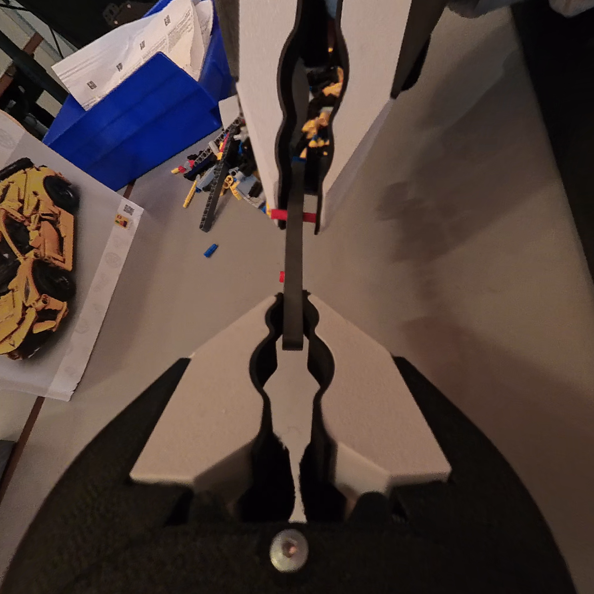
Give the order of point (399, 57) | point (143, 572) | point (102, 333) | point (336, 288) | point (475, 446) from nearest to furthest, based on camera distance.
point (143, 572) → point (475, 446) → point (399, 57) → point (336, 288) → point (102, 333)

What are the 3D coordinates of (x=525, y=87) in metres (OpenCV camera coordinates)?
(0.155, -0.139, 0.233)

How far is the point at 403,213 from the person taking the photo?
0.766 feet

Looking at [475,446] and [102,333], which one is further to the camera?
[102,333]

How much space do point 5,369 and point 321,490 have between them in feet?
1.04

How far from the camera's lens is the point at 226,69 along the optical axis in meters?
0.47

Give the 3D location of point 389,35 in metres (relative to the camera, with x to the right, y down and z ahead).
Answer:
(0.034, -0.097, 0.131)

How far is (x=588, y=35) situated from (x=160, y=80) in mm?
396

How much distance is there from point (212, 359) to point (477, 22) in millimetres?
358

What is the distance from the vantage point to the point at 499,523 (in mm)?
53

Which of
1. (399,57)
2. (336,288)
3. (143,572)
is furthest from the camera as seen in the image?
(336,288)

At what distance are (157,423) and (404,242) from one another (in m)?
0.19

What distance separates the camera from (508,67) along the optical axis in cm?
24.9

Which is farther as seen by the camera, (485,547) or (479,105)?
(479,105)

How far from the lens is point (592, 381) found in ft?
0.45

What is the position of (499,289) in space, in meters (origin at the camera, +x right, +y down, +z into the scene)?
(0.110, -0.003, 0.176)

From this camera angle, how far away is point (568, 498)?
0.12 metres

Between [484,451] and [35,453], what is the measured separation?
42.9 centimetres

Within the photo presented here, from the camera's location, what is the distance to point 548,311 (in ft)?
0.52

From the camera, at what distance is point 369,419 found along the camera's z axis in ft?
0.24

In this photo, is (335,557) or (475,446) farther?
(475,446)

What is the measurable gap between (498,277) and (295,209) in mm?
118

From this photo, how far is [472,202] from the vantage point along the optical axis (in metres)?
0.21
